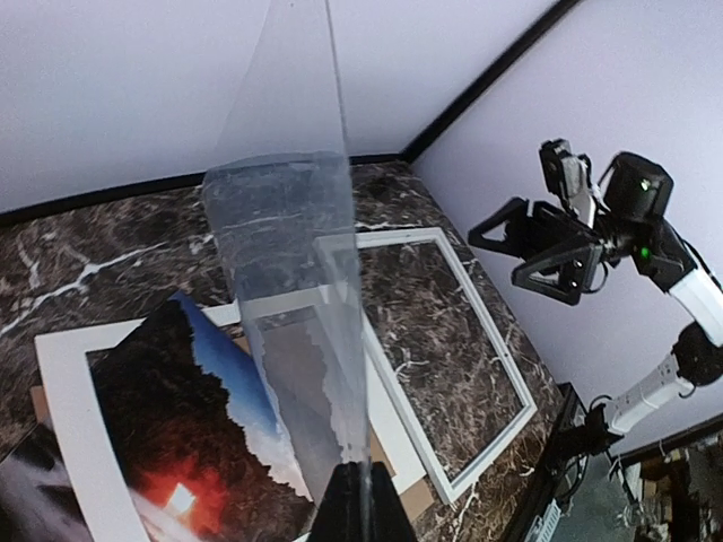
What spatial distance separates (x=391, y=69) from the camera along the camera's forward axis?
60.2cm

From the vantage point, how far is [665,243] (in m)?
0.343

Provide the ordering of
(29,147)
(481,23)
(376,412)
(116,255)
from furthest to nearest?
(481,23), (376,412), (116,255), (29,147)

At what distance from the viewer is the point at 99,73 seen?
0.291 m

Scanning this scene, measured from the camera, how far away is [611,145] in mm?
679

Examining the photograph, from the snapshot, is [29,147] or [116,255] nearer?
[29,147]

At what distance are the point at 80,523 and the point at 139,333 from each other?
0.206m

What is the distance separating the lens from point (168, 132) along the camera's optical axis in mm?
430

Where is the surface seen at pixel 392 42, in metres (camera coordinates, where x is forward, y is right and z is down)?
(0.533, 0.064, -0.361)

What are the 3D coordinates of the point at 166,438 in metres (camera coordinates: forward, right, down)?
(0.328, -0.182, 0.163)

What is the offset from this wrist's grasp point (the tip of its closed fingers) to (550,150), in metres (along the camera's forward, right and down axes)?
(0.219, 0.179, -0.165)

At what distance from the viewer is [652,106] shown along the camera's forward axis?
0.593 meters

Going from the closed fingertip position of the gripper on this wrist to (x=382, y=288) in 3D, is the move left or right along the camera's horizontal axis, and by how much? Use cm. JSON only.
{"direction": "right", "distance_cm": 4.7}

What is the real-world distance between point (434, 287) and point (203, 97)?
1.668 feet

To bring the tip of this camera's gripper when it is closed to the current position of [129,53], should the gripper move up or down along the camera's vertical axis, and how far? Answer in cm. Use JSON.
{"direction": "up", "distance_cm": 27.0}

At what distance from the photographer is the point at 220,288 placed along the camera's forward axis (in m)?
0.456

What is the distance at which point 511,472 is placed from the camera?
57.6cm

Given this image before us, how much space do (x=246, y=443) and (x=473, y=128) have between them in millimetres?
837

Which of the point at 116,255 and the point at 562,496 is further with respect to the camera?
the point at 562,496

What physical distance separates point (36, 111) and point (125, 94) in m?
0.100

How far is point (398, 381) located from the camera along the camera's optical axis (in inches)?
20.67

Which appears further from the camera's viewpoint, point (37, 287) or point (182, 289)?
point (182, 289)

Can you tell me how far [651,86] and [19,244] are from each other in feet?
3.584

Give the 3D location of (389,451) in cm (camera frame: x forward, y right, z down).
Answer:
(46.9, 4.9, 23.3)

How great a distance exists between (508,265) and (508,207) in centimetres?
56.3

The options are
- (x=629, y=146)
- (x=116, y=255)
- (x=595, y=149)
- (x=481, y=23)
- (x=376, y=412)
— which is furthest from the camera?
(x=595, y=149)

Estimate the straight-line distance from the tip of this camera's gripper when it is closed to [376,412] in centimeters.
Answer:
42.0
